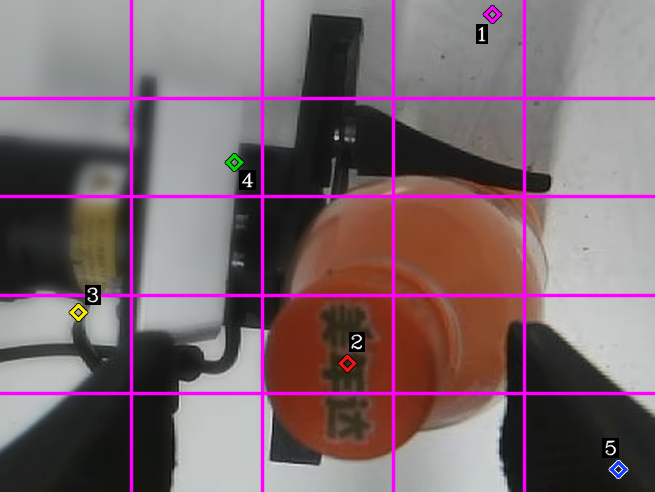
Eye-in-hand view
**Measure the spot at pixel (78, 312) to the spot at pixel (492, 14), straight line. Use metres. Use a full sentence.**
Measured point to point, the spot at pixel (78, 312) and the spot at pixel (492, 14) are 0.256 meters apart.

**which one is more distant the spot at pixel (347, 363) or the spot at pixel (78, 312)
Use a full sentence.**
Between the spot at pixel (347, 363) and the spot at pixel (78, 312), the more distant from the lens is the spot at pixel (78, 312).

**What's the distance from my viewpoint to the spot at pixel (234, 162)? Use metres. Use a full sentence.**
Along the camera's viewing axis, the spot at pixel (234, 162) is 0.189 meters out.

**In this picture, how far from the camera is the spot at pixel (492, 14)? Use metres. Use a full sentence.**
From the viewpoint of this photo, the spot at pixel (492, 14) is 0.332 meters away.

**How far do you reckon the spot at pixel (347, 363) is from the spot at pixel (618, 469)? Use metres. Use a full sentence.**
The actual distance between the spot at pixel (347, 363) and the spot at pixel (618, 469) is close to 0.050 meters.

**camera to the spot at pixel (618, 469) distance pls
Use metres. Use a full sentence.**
By my estimate, the spot at pixel (618, 469) is 0.079 meters from the camera.

